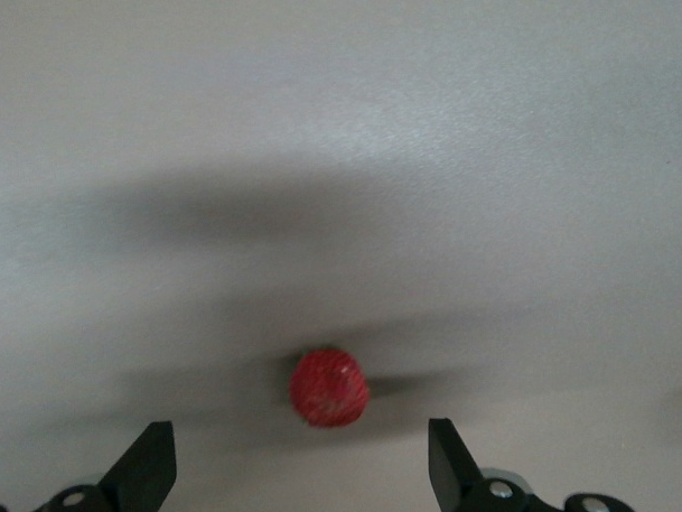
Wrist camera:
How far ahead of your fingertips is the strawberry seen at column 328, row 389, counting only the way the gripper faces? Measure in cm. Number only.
0.6
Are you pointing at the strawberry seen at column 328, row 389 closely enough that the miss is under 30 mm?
Yes.
